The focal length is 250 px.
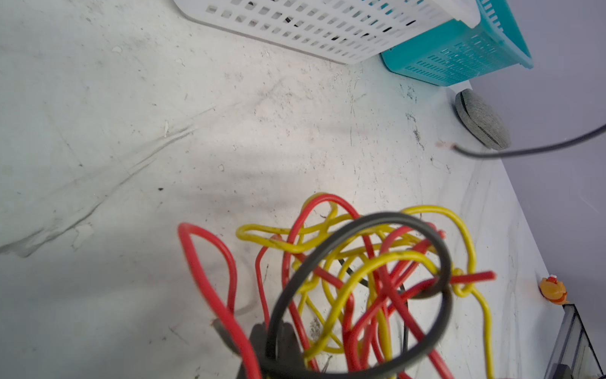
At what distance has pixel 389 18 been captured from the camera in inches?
8.10

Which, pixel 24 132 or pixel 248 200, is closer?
pixel 24 132

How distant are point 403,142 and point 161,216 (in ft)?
0.921

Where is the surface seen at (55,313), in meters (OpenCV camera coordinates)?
(-0.097, 0.046, 0.088)

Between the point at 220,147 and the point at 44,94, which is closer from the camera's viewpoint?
the point at 44,94

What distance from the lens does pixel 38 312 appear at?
0.280 ft

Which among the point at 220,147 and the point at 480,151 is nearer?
the point at 220,147

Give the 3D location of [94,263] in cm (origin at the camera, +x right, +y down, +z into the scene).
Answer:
(-9.1, 3.0, 10.0)

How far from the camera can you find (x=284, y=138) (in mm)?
196

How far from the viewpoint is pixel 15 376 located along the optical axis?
0.077 m

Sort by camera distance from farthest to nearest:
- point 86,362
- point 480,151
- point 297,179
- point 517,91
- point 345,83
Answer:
point 517,91 > point 480,151 > point 345,83 > point 297,179 > point 86,362

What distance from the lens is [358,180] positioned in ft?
0.793

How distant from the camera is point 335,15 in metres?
0.189

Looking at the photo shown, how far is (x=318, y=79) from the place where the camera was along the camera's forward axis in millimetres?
248

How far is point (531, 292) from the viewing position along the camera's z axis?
1.467 feet

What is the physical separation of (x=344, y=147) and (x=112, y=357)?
21.3 centimetres

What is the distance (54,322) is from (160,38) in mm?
152

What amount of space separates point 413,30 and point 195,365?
0.898 ft

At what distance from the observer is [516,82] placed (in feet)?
2.022

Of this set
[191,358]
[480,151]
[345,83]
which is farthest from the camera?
[480,151]

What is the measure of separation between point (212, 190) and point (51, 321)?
0.285 feet

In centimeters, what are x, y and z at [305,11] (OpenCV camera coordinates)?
(0.1, -11.4, 17.9)

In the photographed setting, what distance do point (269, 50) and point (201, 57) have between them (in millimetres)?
66
